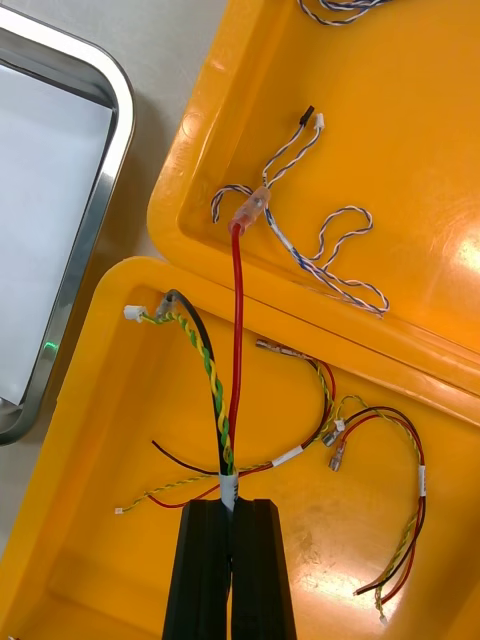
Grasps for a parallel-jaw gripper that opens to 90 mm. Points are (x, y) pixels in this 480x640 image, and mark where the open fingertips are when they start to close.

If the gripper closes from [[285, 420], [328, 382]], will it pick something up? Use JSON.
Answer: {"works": false, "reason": "misses"}

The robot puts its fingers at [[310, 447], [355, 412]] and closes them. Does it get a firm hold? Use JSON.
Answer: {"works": true}

